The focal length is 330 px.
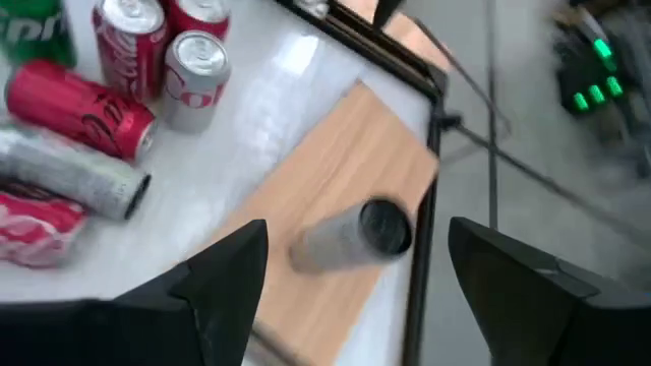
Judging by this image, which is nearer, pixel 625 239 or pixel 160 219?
pixel 160 219

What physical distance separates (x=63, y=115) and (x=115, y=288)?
0.181 meters

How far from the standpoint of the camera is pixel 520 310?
0.072 meters

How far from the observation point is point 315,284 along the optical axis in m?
0.392

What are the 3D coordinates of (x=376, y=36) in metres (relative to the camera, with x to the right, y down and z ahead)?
(0.106, -0.294, 0.653)

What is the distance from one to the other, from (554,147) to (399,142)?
2960 mm

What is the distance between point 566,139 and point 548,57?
104.2 cm

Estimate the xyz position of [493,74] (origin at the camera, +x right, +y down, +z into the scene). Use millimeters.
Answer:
(1437, -922, 2765)

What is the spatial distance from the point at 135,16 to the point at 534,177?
287.0cm

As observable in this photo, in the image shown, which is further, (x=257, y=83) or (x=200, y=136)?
(x=257, y=83)

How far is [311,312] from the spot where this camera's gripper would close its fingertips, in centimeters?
29.9

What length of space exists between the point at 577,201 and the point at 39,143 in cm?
338.7

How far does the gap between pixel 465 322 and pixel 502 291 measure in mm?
1829

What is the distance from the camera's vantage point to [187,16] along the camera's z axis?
348 mm

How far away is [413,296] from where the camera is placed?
505 mm

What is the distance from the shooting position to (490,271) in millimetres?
82

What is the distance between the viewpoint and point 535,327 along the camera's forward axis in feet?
0.224

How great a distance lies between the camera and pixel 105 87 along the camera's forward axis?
351 mm

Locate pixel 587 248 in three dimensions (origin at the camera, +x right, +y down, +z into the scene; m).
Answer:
(2.037, 0.497, 2.520)

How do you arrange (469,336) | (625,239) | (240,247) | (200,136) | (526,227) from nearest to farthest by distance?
(240,247) < (200,136) < (469,336) < (526,227) < (625,239)

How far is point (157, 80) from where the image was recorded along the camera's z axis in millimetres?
372

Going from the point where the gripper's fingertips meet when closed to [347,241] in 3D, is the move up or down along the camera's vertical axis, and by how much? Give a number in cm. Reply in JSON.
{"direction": "down", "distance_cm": 3.0}

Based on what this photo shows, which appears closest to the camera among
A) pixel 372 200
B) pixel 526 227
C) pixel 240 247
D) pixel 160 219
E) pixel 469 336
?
pixel 240 247

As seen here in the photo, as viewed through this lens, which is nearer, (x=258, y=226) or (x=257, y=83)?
(x=258, y=226)

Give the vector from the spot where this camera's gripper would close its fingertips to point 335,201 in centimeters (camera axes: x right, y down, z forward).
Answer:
(0.5, 0.5, 33.5)

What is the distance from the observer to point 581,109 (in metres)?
3.148

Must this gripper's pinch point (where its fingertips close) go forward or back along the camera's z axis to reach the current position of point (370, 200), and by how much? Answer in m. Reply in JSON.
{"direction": "forward", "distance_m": 0.168}
